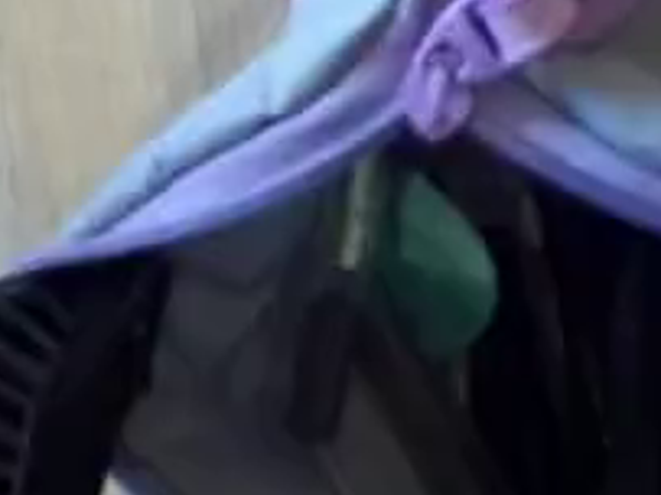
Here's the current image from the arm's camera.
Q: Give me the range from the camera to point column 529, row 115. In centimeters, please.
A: The range from the camera to point column 529, row 115 is 17.2 centimeters.
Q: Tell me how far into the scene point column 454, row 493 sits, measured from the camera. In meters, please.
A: The z-distance from the camera to point column 454, row 493 is 0.206 meters.
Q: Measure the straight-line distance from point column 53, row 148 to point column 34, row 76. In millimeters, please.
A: The Euclidean distance from point column 53, row 148 to point column 34, row 76 measures 16 millimeters.
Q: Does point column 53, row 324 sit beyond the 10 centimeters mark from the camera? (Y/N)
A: Y
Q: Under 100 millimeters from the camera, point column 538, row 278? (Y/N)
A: N
